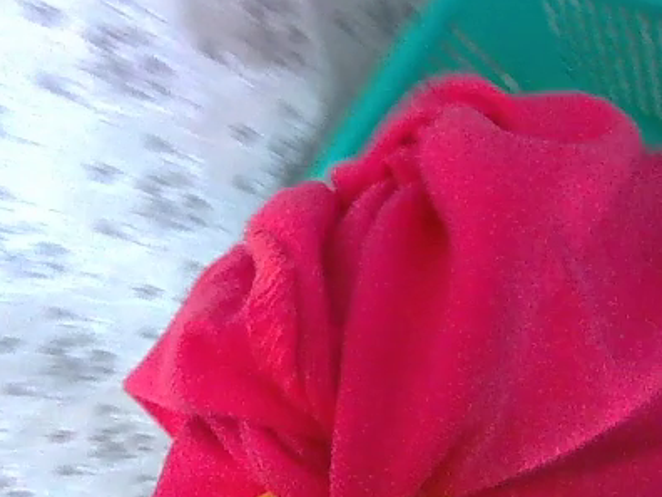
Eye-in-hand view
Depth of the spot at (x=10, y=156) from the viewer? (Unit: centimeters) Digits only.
33

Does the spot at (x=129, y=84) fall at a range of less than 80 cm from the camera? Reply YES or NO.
YES

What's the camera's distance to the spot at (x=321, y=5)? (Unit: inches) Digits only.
15

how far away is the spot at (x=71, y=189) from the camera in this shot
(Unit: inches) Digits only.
14

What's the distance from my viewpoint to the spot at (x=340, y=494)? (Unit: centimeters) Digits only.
7

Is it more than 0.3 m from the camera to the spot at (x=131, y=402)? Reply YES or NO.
YES

